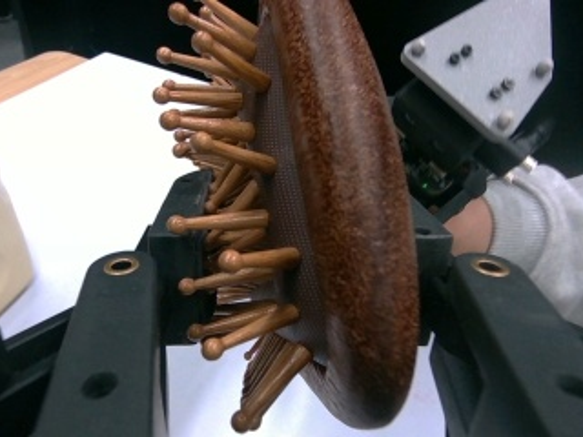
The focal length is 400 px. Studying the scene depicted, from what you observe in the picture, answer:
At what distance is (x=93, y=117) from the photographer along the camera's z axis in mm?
428

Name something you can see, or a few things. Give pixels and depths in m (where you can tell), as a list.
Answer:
- brown wooden hairbrush (343, 210): 0.063 m
- bristles (219, 173)

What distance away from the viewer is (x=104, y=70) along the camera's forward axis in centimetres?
51.3

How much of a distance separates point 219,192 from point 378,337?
0.174ft

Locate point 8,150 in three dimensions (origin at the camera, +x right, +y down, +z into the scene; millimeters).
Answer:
(-278, -67, 360)

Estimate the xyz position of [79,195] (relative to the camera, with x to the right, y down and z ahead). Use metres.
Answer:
(-0.189, -0.020, 0.334)

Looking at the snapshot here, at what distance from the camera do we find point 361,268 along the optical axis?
63 millimetres

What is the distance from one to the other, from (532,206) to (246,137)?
254 mm

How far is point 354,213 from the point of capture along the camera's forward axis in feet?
0.206

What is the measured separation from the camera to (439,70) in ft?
0.552

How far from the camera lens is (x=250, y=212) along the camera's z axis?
3.40 inches

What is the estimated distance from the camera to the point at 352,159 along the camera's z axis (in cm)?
6.3

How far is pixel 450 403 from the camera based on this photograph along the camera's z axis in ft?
0.260

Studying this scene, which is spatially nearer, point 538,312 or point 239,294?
point 538,312

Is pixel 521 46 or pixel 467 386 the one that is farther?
pixel 521 46

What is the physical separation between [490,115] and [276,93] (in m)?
0.116

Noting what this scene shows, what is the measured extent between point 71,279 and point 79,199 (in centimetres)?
9.0

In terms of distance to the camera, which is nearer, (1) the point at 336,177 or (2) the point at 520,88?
(1) the point at 336,177
